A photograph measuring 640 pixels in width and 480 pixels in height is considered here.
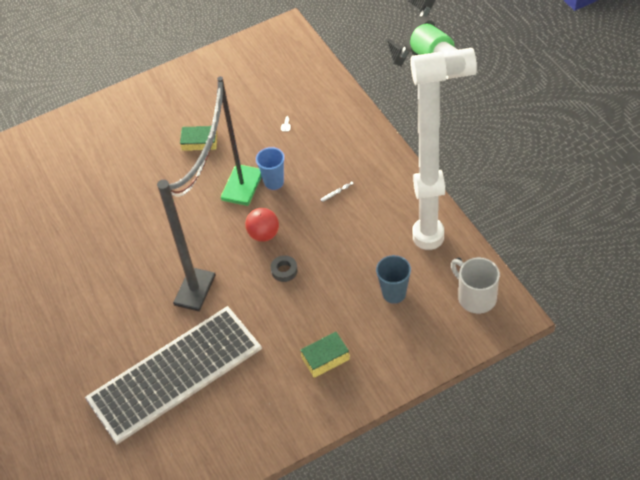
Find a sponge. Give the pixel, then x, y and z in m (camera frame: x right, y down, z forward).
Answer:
[325,354], at (0.011, 0.237, 2.200)

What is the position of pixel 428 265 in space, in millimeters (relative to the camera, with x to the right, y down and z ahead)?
(241, 57, 2359)

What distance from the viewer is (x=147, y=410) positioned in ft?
7.138

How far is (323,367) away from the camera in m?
2.198

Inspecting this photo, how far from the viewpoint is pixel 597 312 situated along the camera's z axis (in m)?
3.332

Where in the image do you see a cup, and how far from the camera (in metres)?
[393,278], 2.318 metres

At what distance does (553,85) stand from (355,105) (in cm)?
149.5

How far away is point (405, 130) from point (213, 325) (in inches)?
68.78

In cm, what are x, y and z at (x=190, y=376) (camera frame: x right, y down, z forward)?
(-27.0, 28.5, 221.6)

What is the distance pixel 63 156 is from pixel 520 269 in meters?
1.554

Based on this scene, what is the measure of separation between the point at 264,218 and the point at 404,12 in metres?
2.073

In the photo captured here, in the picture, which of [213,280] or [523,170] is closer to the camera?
[213,280]

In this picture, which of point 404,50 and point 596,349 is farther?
point 596,349

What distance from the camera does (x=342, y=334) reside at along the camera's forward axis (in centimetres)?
226.9

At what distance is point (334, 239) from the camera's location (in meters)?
2.420

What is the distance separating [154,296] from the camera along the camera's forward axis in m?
2.363

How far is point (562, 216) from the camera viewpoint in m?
3.563

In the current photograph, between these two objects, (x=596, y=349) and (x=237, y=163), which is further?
(x=596, y=349)

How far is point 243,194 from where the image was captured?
2.499 m
